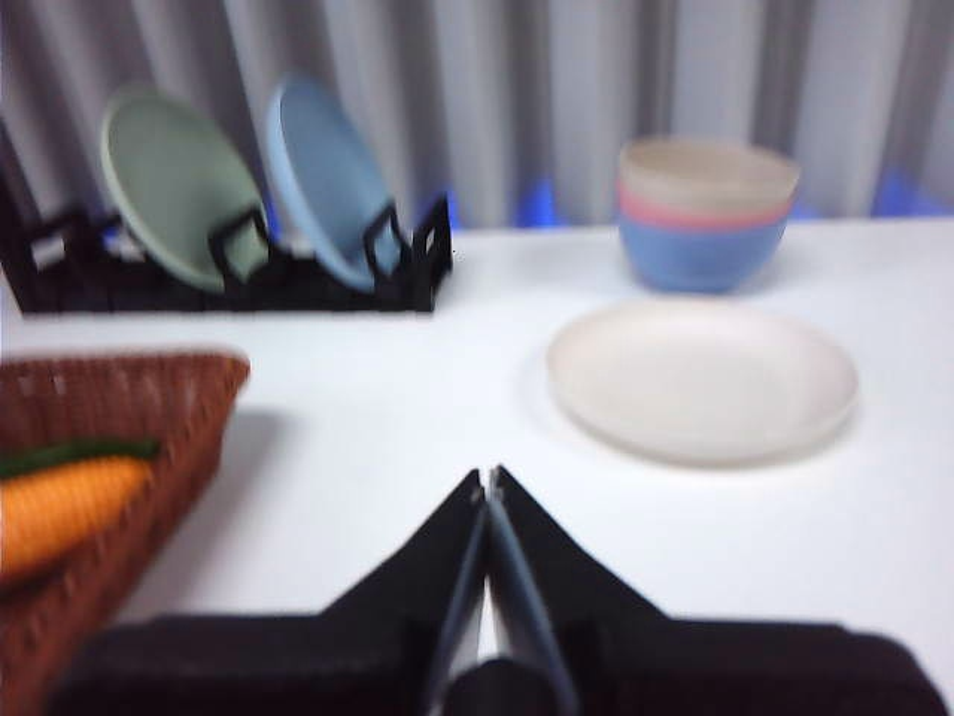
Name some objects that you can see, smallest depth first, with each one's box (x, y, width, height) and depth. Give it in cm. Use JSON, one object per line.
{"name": "orange carrot", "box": [0, 456, 151, 130], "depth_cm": 31.7}
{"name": "green cucumber", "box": [0, 439, 158, 41], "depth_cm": 39.2}
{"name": "brown woven basket", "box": [0, 354, 249, 362], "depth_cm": 42.8}
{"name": "white plate", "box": [547, 300, 312, 164], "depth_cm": 47.5}
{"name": "stacked bowl", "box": [617, 137, 182, 155], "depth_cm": 52.8}
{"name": "blue plate", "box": [267, 75, 132, 217], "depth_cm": 62.7}
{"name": "green plate", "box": [100, 88, 167, 204], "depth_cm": 64.0}
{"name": "black dish rack", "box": [0, 180, 452, 135], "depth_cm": 65.7}
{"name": "gray curtain", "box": [0, 0, 954, 227], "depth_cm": 75.7}

